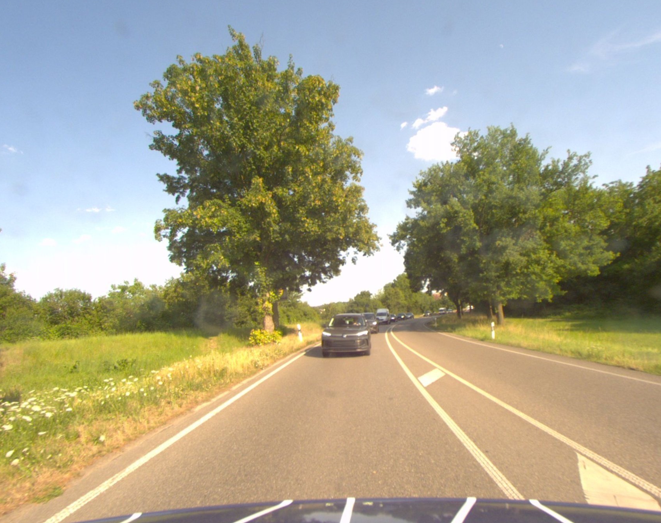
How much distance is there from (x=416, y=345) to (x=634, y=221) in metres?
41.6

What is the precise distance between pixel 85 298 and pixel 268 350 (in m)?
19.9

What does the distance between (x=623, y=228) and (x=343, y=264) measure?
44.2 m

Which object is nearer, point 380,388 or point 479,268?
point 380,388

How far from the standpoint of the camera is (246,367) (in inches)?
413

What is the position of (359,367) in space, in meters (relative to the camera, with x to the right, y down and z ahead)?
(0.93, 3.36, 10.92)

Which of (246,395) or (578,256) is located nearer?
(246,395)

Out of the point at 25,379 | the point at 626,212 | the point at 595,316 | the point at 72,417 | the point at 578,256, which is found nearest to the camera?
the point at 72,417

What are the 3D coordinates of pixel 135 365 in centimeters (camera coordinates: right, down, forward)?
(-582, 313, 1064)

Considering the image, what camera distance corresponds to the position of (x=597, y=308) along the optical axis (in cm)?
4437

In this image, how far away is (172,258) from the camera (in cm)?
2257

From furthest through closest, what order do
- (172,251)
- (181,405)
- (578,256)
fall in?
(578,256)
(172,251)
(181,405)

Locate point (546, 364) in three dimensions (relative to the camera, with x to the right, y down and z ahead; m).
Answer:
(6.59, 3.09, 10.12)

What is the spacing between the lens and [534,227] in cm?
2592

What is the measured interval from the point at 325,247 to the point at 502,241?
14.0 m

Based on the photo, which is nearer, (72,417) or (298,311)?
(72,417)

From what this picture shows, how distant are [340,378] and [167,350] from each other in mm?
10199

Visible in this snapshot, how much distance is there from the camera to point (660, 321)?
2820 centimetres

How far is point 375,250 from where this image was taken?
19928 millimetres

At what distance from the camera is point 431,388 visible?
734cm

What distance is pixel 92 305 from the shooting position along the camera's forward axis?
28.1m

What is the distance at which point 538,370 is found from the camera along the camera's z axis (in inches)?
358

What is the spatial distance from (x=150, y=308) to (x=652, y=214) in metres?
54.5
